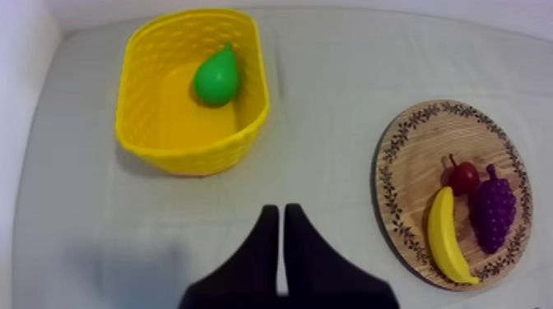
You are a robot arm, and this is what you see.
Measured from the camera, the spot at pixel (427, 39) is 23 inches away.
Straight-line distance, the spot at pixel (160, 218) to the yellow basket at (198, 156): 5 inches.
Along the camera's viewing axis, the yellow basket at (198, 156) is 14 inches out.
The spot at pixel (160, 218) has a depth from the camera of 17 inches.
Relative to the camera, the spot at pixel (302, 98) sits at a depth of 21 inches.
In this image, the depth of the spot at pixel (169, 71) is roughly 20 inches.
